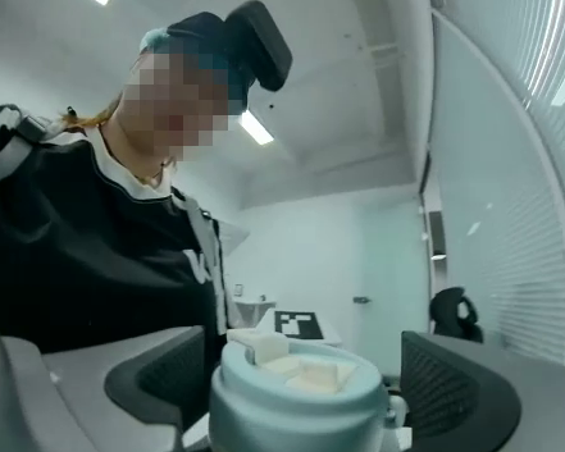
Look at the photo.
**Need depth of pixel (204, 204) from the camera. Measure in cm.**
Roughly 329.5 cm from the viewpoint.

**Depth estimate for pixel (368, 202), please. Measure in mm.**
2437 mm.

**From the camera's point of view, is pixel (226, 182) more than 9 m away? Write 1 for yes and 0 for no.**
0

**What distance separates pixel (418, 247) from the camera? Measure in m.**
Its depth is about 1.913 m.

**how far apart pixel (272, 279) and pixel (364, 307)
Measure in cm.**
Straight line: 139.3 cm.

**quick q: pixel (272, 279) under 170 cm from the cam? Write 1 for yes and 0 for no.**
0

